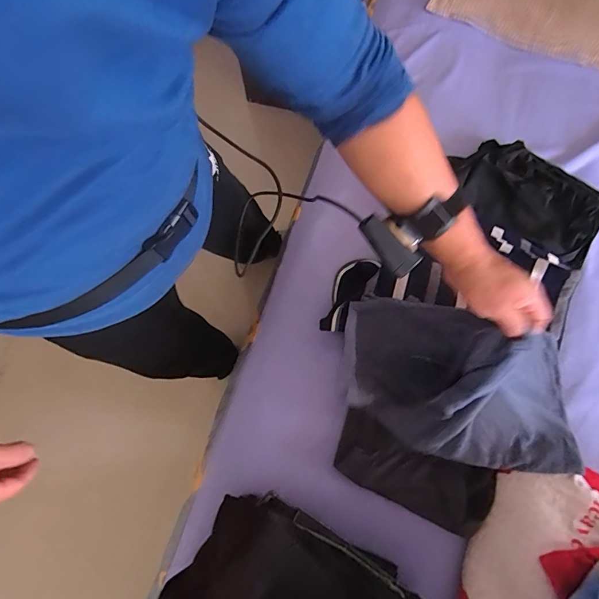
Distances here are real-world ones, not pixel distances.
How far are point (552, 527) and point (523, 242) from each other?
17.07 inches

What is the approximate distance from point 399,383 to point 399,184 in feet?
1.150

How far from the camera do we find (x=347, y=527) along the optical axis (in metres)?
0.597

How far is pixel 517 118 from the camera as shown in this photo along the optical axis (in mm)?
851

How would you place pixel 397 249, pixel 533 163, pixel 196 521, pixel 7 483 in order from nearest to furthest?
pixel 397 249 < pixel 7 483 < pixel 196 521 < pixel 533 163

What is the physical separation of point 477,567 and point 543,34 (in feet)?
3.517

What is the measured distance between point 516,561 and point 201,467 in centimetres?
46.3

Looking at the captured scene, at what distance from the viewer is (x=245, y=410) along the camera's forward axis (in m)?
0.714

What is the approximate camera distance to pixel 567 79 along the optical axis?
84.0cm

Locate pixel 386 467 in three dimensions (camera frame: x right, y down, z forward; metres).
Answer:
(0.125, 0.237, 0.585)

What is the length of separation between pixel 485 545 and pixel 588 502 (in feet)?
0.463

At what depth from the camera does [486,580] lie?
1.697ft

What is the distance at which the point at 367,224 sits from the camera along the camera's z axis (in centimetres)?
39.8

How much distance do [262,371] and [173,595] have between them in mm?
325

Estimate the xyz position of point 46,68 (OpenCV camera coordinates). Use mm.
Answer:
(-108, -100, 176)

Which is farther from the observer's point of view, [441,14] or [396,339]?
[441,14]

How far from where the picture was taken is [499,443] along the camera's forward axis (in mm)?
538

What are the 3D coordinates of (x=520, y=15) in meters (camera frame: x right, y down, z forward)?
(0.518, -0.664, 0.866)

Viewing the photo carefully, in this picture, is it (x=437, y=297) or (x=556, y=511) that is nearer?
(x=556, y=511)

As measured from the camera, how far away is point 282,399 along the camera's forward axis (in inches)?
27.42

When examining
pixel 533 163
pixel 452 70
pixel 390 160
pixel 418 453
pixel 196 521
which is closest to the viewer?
pixel 390 160

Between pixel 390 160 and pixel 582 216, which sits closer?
pixel 390 160

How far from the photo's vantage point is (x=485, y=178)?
0.750 meters
